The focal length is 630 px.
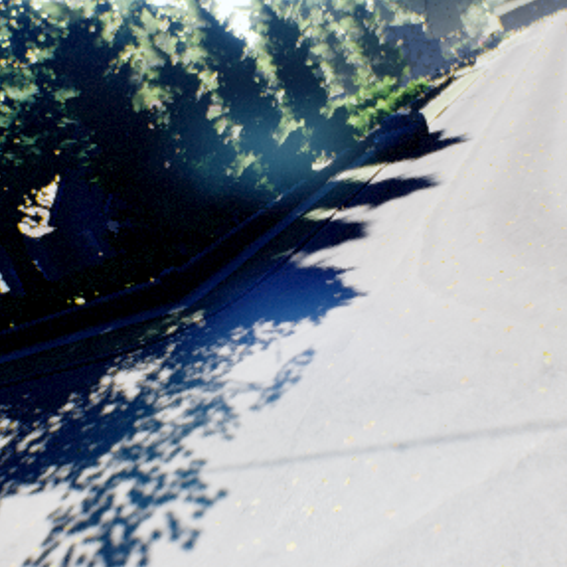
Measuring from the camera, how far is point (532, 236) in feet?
37.0

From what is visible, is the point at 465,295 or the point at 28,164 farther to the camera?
the point at 28,164

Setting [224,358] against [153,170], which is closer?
[224,358]

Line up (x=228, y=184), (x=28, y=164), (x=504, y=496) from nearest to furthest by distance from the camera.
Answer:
(x=504, y=496), (x=28, y=164), (x=228, y=184)

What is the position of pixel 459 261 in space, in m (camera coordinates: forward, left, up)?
(11.68, -3.27, 0.44)

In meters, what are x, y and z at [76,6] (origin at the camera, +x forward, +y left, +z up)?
(19.91, 6.71, 9.00)

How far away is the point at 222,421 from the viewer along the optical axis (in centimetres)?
972

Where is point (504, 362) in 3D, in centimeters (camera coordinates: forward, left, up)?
(769, -268, -93)

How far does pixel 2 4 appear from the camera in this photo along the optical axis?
2245 cm

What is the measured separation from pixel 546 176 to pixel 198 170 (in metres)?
11.3

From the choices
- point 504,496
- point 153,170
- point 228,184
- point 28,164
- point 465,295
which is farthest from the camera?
point 228,184

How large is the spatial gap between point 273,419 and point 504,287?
405 centimetres

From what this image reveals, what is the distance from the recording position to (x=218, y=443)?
9.10m

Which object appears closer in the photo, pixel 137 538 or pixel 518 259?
pixel 137 538

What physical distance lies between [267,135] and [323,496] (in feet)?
75.0

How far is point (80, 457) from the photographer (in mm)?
10891

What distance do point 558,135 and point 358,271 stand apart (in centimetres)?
874

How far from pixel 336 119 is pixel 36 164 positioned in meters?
16.4

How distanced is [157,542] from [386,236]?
10.2 metres

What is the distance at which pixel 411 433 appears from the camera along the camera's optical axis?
7.18 meters

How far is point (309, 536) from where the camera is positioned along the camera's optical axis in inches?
249

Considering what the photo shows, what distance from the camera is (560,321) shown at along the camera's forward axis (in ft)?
26.3

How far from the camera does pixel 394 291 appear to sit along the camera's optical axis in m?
11.7
